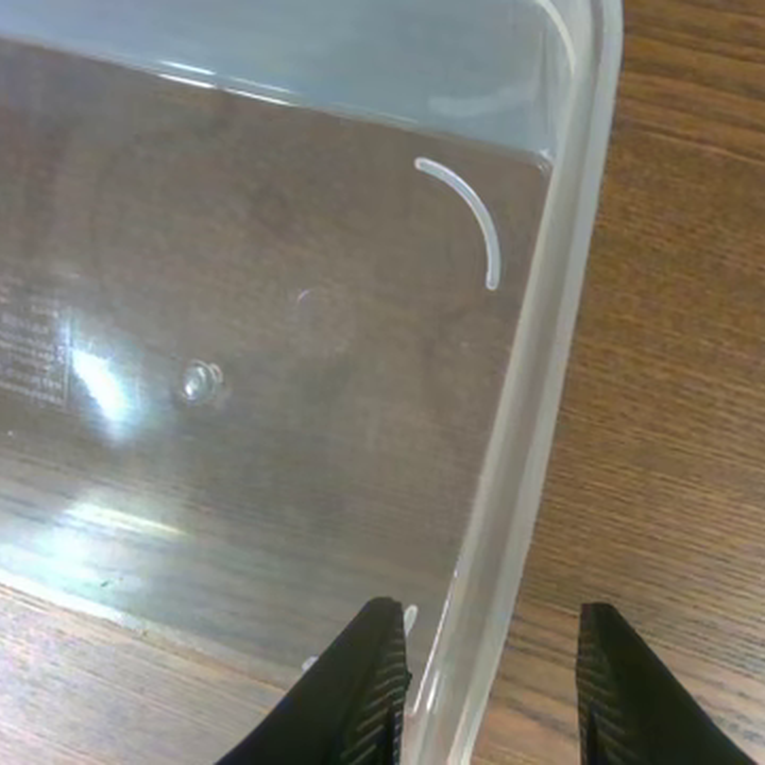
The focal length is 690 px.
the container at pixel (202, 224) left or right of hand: left
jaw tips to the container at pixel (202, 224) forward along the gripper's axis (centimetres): 12.0
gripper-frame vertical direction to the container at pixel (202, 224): up
